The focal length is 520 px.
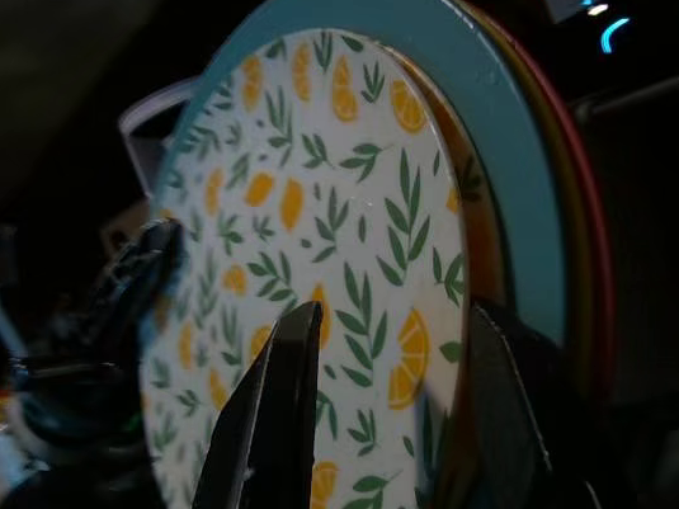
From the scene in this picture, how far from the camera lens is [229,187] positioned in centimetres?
20.9

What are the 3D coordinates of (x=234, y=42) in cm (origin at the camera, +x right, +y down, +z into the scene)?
(-4.3, -8.7, 21.0)

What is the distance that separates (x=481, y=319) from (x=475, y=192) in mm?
33

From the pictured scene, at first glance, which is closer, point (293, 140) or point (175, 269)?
point (293, 140)

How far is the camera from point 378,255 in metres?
0.146

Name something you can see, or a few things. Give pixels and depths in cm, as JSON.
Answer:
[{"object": "plate", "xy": [329, 273], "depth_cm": 16.3}]

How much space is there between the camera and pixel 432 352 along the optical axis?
0.409 ft

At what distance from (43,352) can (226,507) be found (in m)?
0.217

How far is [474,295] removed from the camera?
0.389 ft

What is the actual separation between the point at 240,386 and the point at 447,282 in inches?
2.32

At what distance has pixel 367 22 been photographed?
15.7cm

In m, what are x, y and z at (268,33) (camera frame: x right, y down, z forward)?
(-0.026, -0.083, 0.190)

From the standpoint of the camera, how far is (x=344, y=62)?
0.158m

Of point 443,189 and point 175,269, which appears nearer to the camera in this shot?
point 443,189

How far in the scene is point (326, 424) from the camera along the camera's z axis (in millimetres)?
155

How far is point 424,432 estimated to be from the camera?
0.399 ft

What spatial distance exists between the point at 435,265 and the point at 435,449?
43mm

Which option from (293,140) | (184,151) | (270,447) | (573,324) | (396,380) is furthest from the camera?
(184,151)
